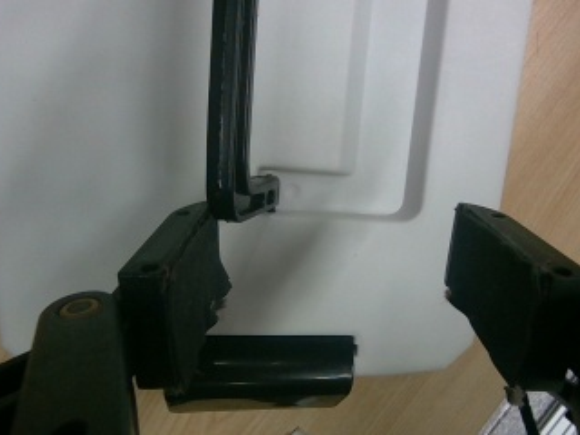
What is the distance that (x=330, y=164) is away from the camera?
0.447ft

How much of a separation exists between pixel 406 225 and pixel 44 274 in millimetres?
124

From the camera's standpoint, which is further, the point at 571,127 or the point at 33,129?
the point at 571,127

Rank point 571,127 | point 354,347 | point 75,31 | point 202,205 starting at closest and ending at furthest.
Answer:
point 202,205 < point 75,31 < point 354,347 < point 571,127

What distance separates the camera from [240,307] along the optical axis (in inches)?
5.49

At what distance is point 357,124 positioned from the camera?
135mm

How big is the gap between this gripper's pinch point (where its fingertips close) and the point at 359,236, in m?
0.030

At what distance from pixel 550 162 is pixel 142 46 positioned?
6.74 inches

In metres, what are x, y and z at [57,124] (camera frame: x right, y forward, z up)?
(-0.072, 0.124, 0.029)

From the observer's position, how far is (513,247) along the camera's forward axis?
7.6cm

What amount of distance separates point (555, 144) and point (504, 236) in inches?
4.80

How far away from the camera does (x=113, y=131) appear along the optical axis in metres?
0.126

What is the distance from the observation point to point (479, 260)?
87 mm

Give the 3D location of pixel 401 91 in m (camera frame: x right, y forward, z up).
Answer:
(0.039, 0.135, 0.044)

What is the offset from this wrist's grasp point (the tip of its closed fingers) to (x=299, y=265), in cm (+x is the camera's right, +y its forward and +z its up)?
(-0.9, 2.6, -0.9)

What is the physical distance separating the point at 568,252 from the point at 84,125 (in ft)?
0.681

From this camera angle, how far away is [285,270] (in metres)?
0.139

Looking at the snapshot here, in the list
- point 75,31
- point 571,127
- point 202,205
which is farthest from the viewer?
point 571,127

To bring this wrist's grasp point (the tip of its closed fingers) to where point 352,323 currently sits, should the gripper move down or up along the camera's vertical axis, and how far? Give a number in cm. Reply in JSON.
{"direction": "down", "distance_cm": 3.2}

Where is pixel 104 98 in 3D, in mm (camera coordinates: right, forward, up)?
(-58, 124, 37)

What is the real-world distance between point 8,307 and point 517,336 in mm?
148

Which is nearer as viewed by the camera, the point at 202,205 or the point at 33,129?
the point at 202,205

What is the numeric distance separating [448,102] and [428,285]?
0.217 feet

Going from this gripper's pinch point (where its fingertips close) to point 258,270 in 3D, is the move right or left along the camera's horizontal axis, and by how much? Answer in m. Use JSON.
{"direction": "left", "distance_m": 0.023}

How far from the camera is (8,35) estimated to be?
11.8 centimetres

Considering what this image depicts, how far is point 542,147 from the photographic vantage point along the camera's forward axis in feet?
0.555

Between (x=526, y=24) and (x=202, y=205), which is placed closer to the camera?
(x=202, y=205)
